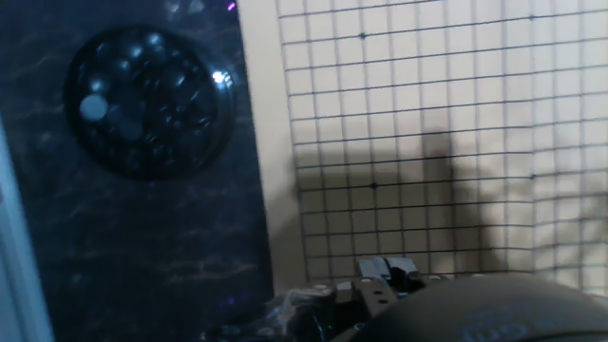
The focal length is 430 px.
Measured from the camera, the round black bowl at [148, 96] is 0.351 m away.
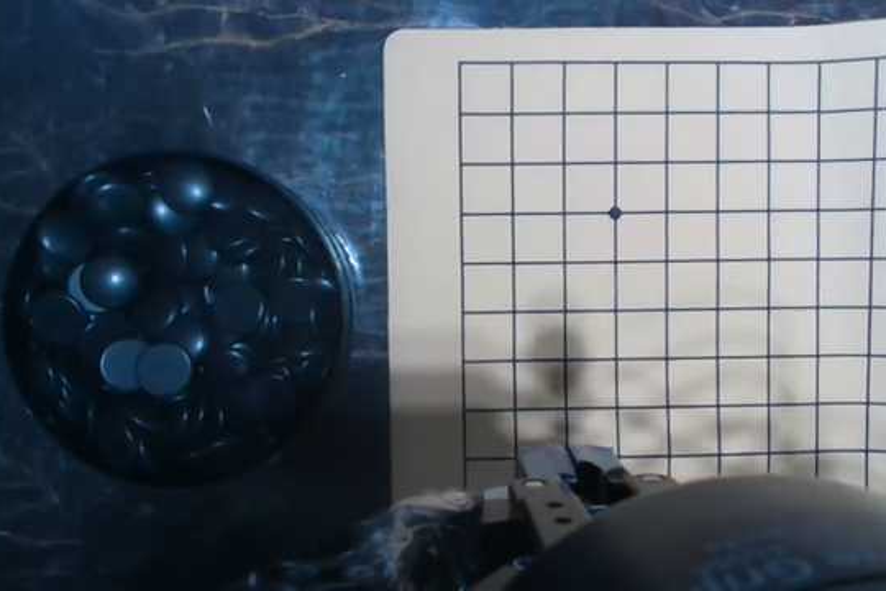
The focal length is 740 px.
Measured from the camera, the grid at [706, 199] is 0.343 m away.
